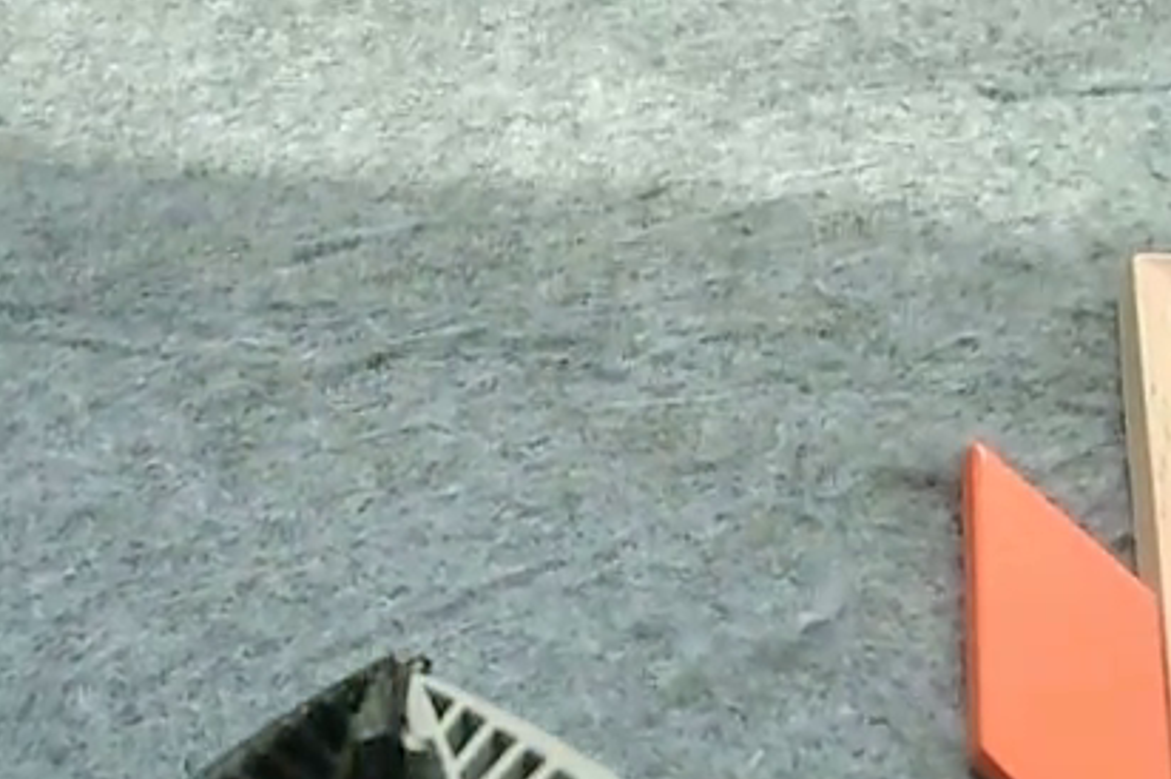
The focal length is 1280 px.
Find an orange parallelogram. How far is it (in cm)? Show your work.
Position in the image: (1061, 683)
Edges: (967, 704), (1166, 689)
Apparent span = √((1166 − 967)² + (704 − 689)²) = 200 px
Physical span ≈ 2.6 cm
Distance = focal length × physical span / apparent span = 1280 × 2.6 / 200 = 16.6 cm
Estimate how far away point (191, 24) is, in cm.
25.8
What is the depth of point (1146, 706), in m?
0.176
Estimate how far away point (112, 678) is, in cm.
20.2
